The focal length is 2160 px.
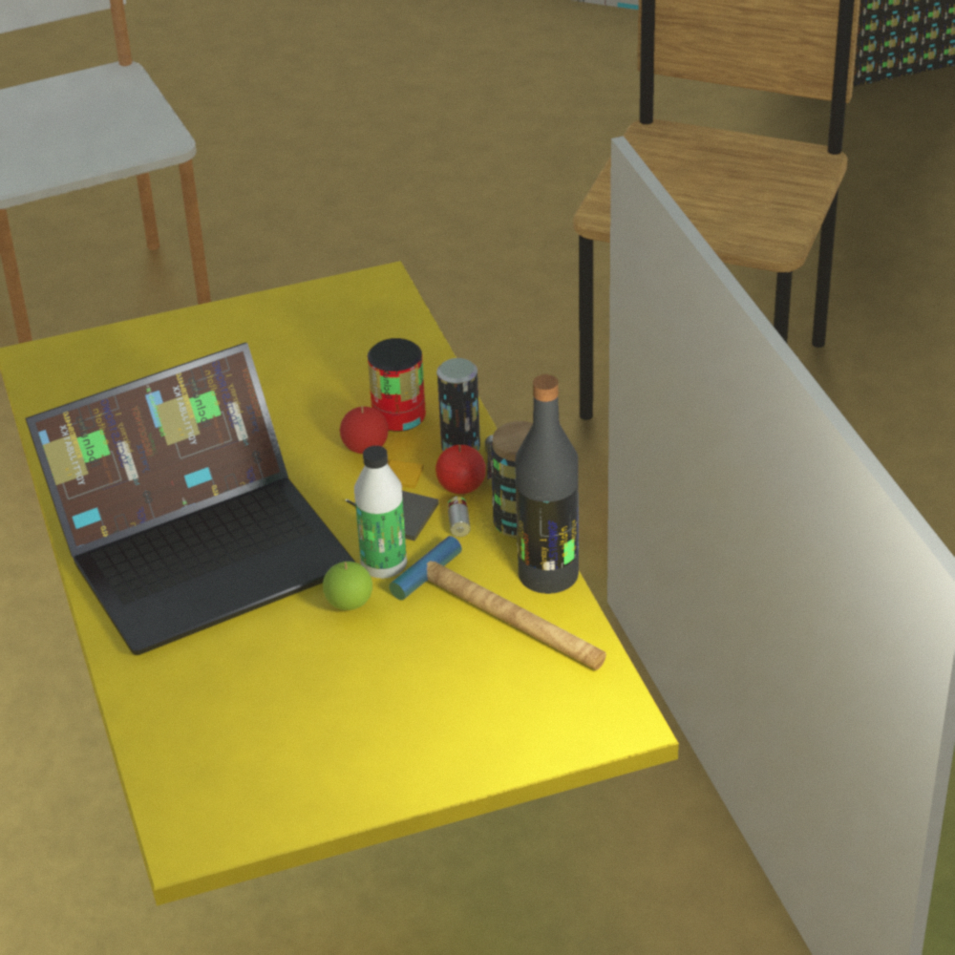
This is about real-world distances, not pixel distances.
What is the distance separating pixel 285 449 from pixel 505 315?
171.6 centimetres

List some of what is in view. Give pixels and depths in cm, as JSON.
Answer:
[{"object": "can", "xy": [397, 382], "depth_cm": 289.1}]

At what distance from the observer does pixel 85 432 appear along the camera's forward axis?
274.3 cm

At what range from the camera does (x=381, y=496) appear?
2639 mm

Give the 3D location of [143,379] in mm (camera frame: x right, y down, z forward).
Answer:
(-428, -125, 2769)

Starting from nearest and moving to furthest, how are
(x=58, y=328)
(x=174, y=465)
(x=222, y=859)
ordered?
1. (x=222, y=859)
2. (x=174, y=465)
3. (x=58, y=328)

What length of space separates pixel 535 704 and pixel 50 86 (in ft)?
7.912

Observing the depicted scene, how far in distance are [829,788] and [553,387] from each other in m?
0.853

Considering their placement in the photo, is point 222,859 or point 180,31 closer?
point 222,859

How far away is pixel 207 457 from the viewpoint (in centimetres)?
281.4

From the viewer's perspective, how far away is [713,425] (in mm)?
3140

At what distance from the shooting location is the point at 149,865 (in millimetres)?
2369

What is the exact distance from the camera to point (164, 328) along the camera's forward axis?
315.6 cm

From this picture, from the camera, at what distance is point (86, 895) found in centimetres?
340.3

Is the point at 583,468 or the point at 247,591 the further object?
the point at 583,468

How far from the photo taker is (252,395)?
283.1 centimetres

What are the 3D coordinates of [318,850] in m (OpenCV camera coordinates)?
(-0.176, 0.413, 2.393)

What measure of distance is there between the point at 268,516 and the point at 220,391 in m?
0.175
